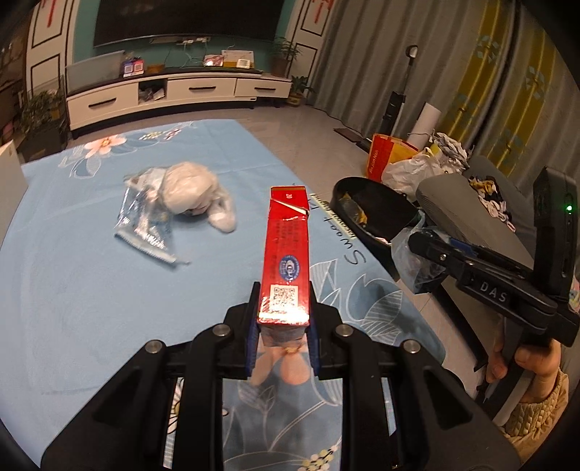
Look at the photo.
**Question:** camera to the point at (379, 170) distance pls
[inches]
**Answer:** About 48in

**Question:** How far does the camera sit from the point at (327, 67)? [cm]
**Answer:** About 204cm

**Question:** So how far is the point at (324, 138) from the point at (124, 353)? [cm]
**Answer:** About 189cm

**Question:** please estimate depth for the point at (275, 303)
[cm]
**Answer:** About 9cm

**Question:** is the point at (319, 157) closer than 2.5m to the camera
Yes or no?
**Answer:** Yes

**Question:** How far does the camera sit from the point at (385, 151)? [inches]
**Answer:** About 45in

